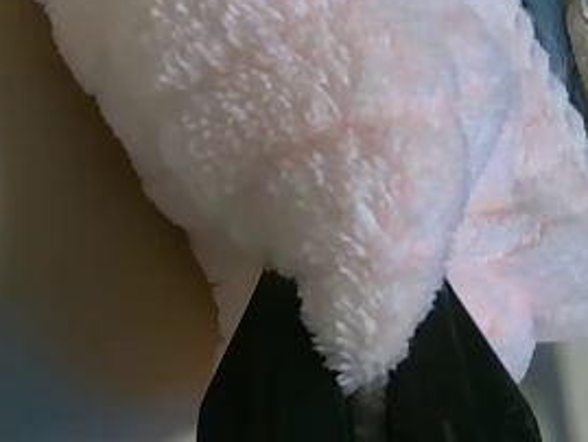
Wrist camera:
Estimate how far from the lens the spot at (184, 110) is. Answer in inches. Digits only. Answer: 3.9
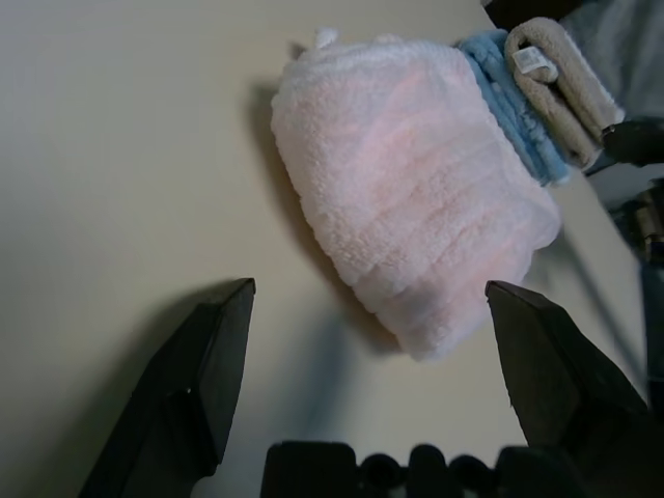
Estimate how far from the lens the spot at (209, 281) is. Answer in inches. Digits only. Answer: 5.0
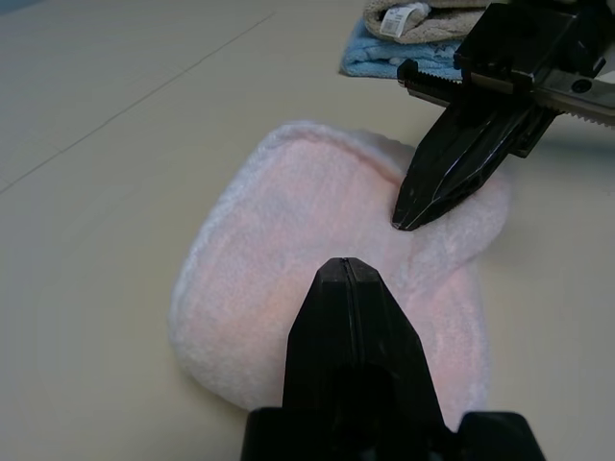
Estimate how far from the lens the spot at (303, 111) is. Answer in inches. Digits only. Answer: 14.3
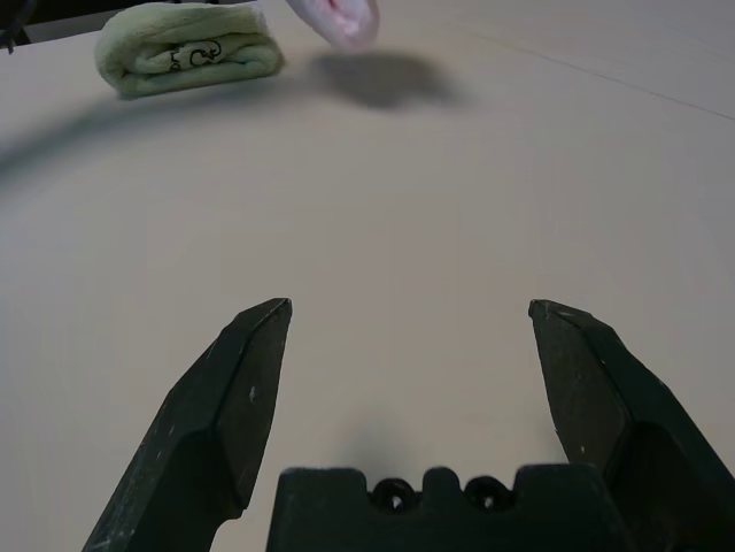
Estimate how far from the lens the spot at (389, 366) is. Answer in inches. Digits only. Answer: 8.0
